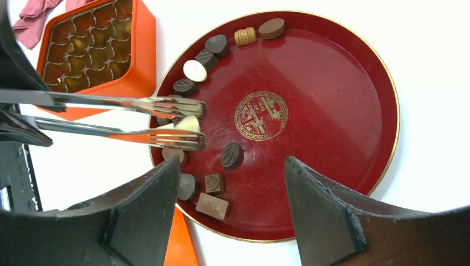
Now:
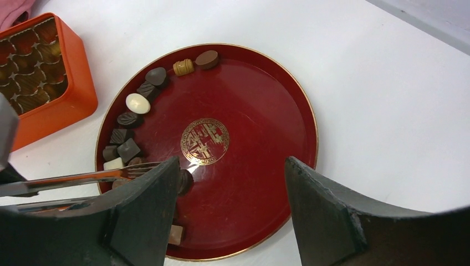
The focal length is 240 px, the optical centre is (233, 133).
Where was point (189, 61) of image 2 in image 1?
[252, 29]
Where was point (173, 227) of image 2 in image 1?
[218, 200]
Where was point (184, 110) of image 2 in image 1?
[241, 81]
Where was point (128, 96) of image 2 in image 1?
[186, 63]
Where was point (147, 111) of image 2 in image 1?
[203, 79]
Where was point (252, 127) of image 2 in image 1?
[315, 105]
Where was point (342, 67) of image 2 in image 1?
[439, 41]
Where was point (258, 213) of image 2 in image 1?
hidden
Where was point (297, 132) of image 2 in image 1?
[371, 115]
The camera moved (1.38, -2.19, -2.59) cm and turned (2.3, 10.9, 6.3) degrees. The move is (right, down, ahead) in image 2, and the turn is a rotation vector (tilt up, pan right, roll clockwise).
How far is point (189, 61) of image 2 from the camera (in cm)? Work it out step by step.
In image 1: (252, 29)
Lens distortion: small
With the camera's turn undone = (252, 29) rotated by (-2.3, -10.9, -6.3) degrees = (195, 41)
Shift in y = 41 - 61 = -20 px
Pixels from centre = 41 - 133 = -92 px
Depth = (focal length * move down - pixels from centre * move ahead) / shift = (240 * (-2.19) - (-92) * (-2.59)) / (-20) = (-525.6 - 238.28) / (-20) = -763.88 / (-20) = 38.2 cm
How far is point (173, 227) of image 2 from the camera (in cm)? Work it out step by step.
In image 1: (218, 200)
Lens distortion: small
With the camera's turn undone = (218, 200) rotated by (-2.3, -10.9, -6.3) degrees = (179, 216)
Shift in y = 216 - 227 = -11 px
Pixels from centre = 216 - 133 = 83 px
Depth = (focal length * move down - pixels from centre * move ahead) / shift = (240 * (-2.19) - 83 * (-2.59)) / (-11) = (-525.6 - (-214.97)) / (-11) = -310.63 / (-11) = 28.2 cm
